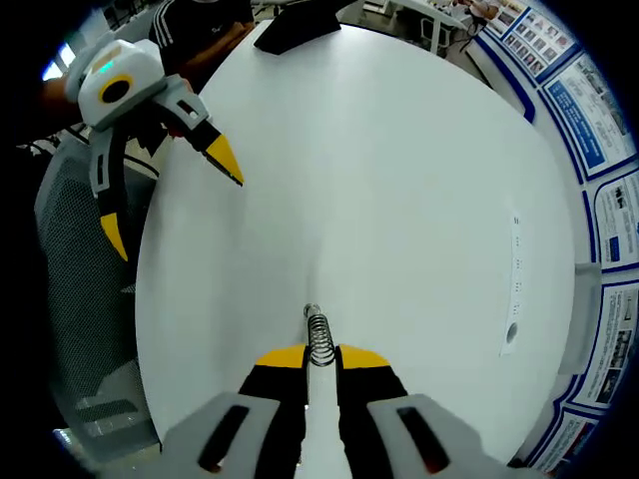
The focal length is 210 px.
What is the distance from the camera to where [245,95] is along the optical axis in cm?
24.1

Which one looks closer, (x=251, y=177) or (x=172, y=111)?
(x=172, y=111)

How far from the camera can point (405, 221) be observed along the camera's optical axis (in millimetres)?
241

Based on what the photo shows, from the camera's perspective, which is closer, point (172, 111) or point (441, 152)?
point (172, 111)

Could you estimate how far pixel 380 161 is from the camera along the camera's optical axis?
0.248m

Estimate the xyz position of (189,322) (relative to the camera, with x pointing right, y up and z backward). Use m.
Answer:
(-0.152, -0.088, -0.193)

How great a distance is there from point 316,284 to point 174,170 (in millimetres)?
235

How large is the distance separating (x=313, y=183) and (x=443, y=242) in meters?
0.183

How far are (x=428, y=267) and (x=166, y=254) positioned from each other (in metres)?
0.319

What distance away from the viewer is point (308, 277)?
21.8 cm

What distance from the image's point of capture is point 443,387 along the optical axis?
0.716 feet

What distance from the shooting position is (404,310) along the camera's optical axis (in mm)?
226

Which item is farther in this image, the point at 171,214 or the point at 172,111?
the point at 171,214

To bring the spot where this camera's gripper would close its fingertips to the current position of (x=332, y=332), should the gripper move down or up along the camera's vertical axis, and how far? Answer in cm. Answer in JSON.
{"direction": "down", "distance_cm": 3.2}

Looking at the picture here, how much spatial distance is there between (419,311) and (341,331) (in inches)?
3.88

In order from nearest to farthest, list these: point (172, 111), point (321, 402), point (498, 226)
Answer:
point (172, 111) → point (321, 402) → point (498, 226)

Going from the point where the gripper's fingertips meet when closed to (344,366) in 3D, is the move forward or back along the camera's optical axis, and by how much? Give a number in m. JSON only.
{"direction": "back", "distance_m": 0.046}

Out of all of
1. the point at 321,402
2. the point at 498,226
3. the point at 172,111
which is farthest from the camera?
the point at 498,226

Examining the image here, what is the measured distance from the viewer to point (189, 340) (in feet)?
0.623

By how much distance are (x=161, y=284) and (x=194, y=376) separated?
0.118 metres

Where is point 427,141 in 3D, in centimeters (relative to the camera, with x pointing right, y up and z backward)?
(16.0, 16.1, -26.6)

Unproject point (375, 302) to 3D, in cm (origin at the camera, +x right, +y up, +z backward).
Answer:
(5.8, -6.3, -22.3)

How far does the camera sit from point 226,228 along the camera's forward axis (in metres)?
0.214

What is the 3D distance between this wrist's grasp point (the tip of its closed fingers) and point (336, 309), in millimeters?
92

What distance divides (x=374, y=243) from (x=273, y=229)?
0.113m

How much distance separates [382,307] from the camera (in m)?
0.223

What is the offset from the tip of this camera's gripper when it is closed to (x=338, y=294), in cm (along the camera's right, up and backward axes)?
(1.3, 1.0, -9.4)
